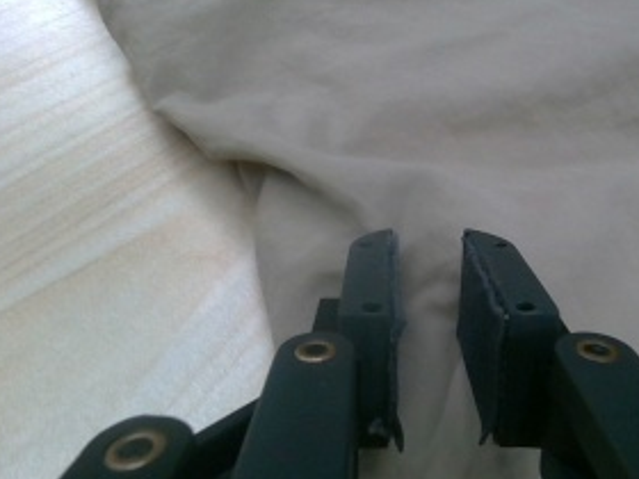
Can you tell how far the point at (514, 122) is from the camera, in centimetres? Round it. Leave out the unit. 15
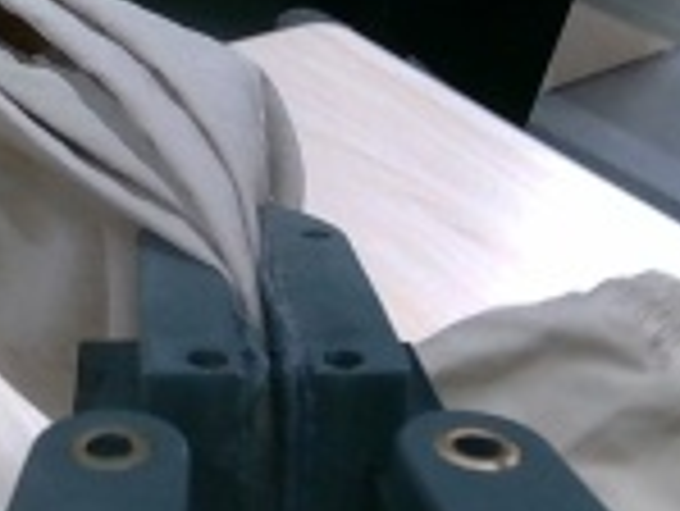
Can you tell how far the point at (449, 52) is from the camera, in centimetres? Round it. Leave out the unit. 170
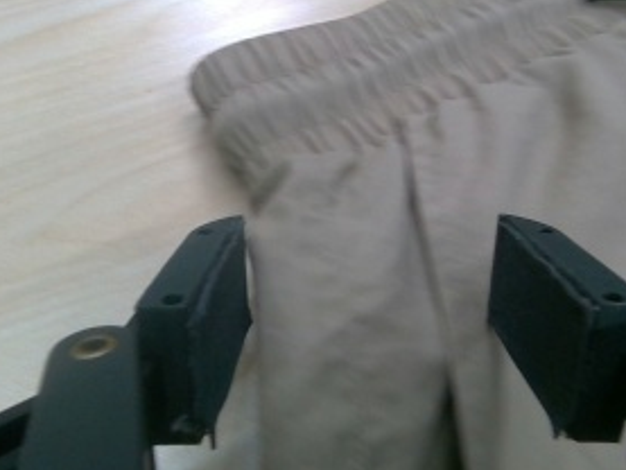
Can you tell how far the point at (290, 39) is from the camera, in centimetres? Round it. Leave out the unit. 15
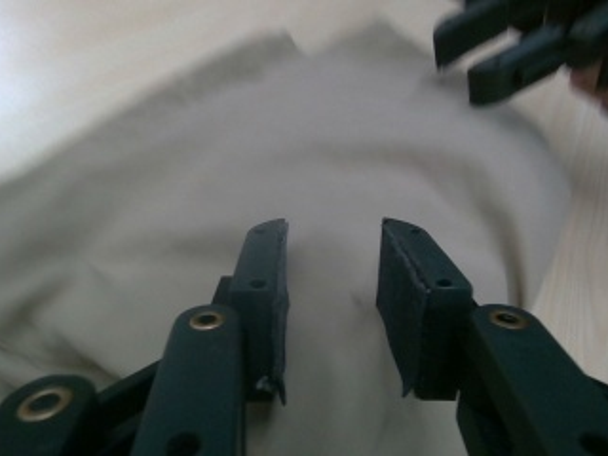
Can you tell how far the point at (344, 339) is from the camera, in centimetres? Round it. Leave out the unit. 17
